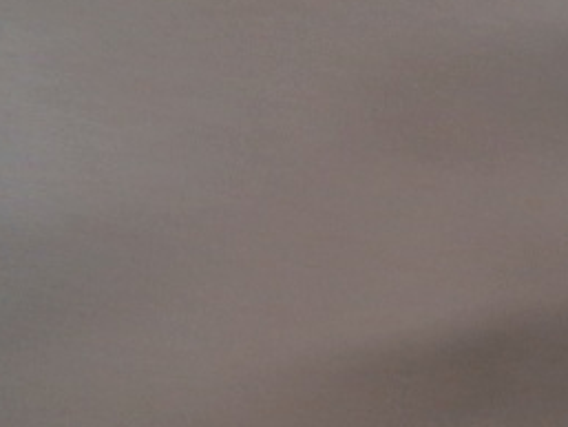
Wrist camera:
The estimated depth of the point at (261,100) from the camera is 23.8 cm.
Along the camera's viewing axis, the point at (412,231) is 23.9 cm out.
Going straight from the point at (348,257) to the point at (261,100) covers 4.9 cm.
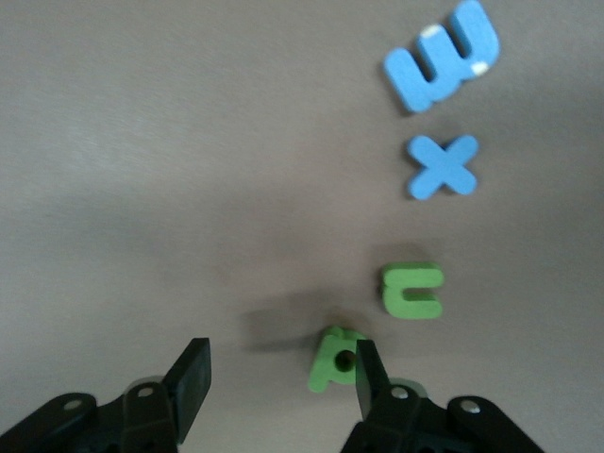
The estimated depth of the point at (169,245) from the camera is 16.3 cm.
Along the camera's viewing axis, the point at (282,19) is 13.5 cm out.
Going straight from the point at (256,46) to the point at (142,399) covers 12.7 cm.
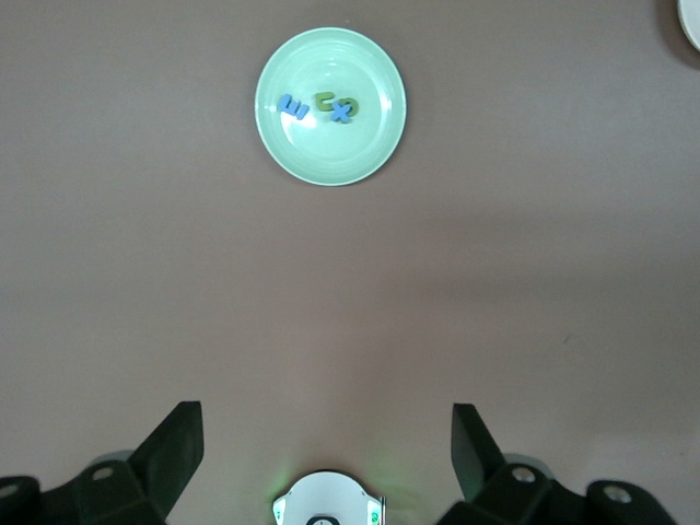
The estimated depth of the point at (582,292) from the camera is 65.1 cm.
Along the camera's viewing axis, the point at (506,441) is 71.4 cm out.
Going straight from the point at (506,441) to the point at (373,501) covers 25.3 cm.
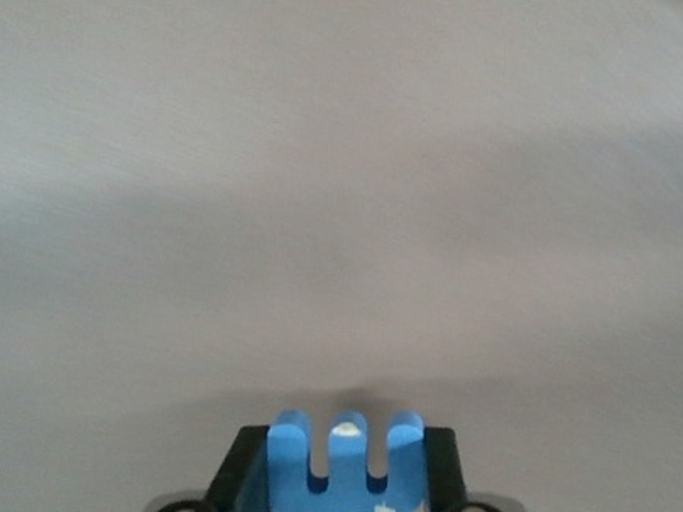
The estimated depth of the point at (497,185) from the camera is 17.1 cm.
Along the camera's viewing axis, the point at (629,90) is 16.5 cm out.
Going straight from the point at (313,217) to the point at (207,301) covers 3.7 cm.
